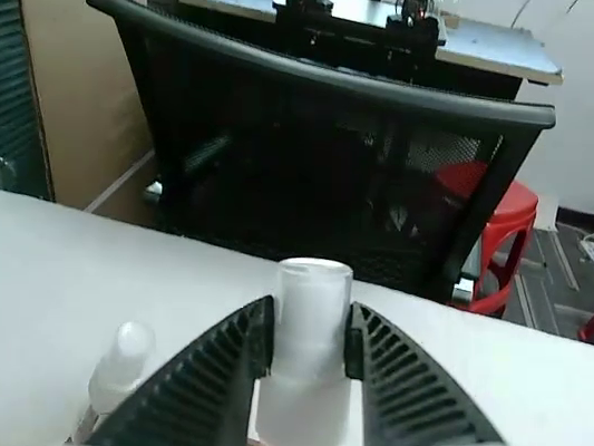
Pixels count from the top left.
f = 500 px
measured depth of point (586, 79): 1.95 metres
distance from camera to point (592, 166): 2.11 metres
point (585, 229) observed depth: 2.25 metres
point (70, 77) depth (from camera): 1.03 metres
